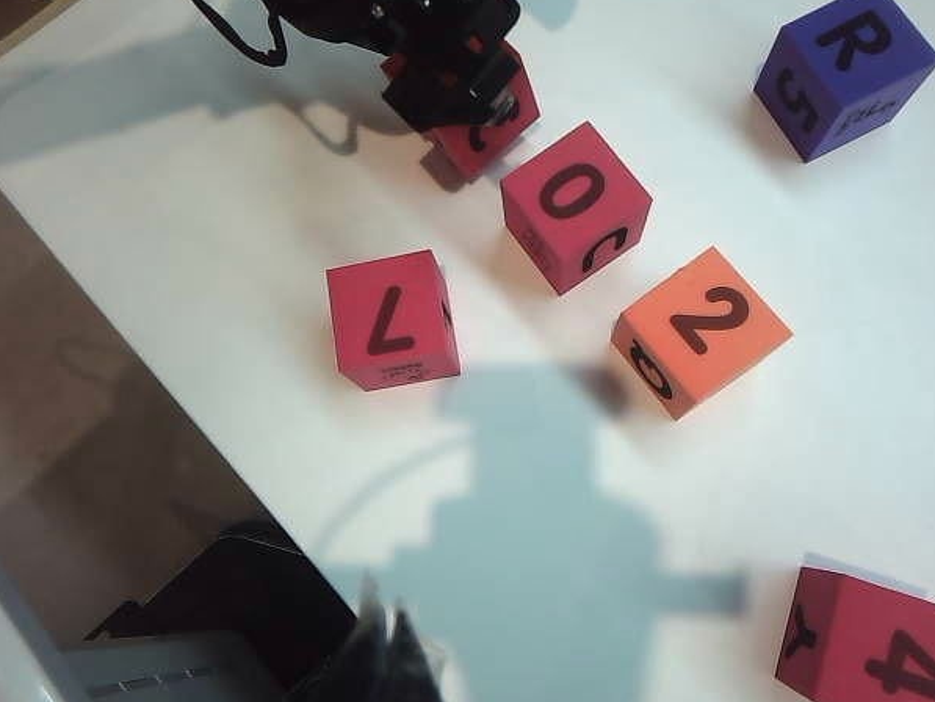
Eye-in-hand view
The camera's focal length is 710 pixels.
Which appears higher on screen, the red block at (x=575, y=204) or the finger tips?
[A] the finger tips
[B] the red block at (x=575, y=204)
B
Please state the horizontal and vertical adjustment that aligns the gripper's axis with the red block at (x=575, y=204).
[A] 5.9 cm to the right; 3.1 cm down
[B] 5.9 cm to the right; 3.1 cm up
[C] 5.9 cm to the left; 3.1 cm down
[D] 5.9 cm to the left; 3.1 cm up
A
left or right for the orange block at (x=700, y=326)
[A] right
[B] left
A
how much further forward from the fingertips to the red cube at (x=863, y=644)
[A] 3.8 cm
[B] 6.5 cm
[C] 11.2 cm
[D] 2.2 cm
C
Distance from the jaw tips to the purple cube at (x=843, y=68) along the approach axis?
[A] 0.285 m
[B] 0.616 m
A
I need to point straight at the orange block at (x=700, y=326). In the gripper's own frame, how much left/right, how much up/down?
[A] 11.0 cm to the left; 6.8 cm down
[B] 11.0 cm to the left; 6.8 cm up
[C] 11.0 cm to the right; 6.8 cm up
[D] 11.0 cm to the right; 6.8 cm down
D
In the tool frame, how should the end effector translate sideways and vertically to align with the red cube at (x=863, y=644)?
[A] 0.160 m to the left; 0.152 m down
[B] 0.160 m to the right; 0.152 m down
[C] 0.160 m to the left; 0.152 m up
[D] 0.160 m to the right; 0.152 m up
B
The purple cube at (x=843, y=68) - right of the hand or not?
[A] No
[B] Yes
B
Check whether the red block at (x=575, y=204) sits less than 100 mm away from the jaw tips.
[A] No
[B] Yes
A
